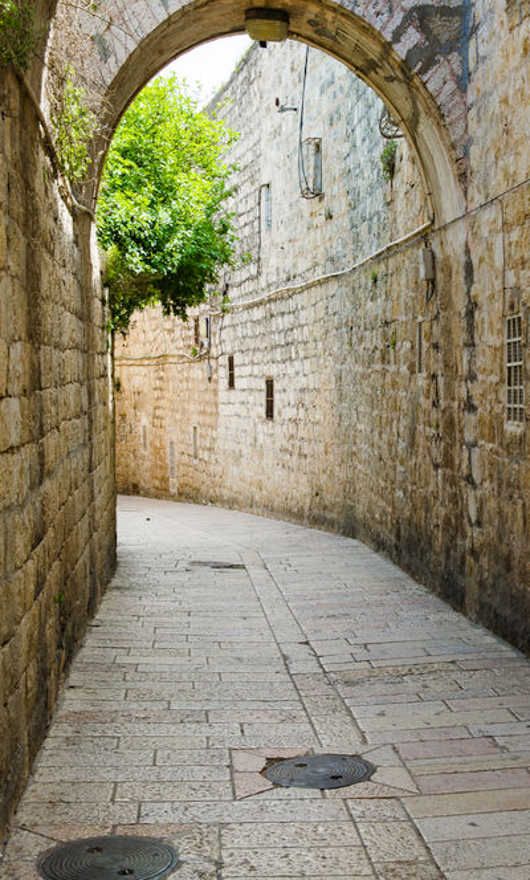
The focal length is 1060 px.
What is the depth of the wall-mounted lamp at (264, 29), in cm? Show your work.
Edges: (244, 26), (289, 26)
Physical size ~ 34.0 cm
Size in the image = 289 - 244 = 45 px
Depth = focal length * physical size / size in the image = 1060 * 34.0 / 45 = 800.9 cm
